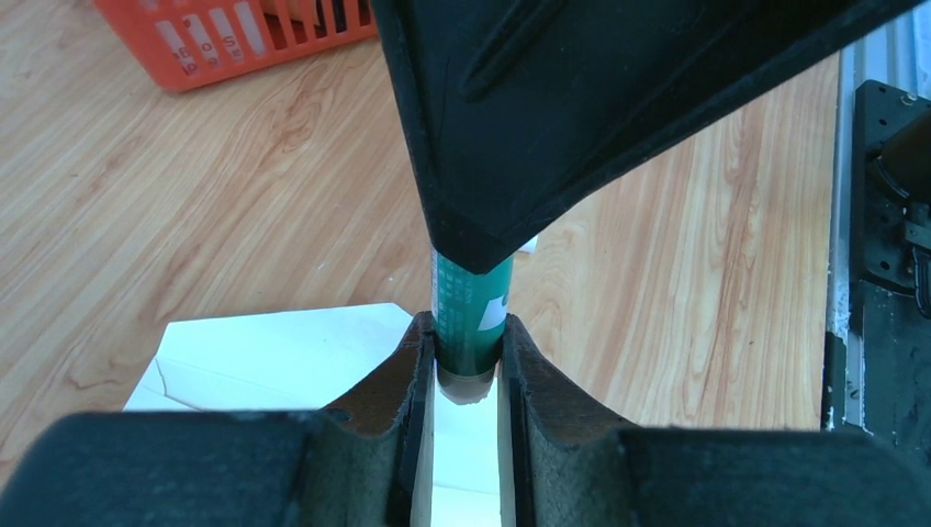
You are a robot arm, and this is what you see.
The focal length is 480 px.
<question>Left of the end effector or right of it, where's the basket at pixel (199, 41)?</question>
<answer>left</answer>
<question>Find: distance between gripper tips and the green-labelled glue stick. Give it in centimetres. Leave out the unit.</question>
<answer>4.8</answer>
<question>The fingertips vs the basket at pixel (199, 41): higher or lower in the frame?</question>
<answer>lower</answer>
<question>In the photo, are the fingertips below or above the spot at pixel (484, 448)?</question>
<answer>above</answer>
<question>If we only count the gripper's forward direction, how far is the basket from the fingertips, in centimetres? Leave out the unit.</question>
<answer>20.2</answer>
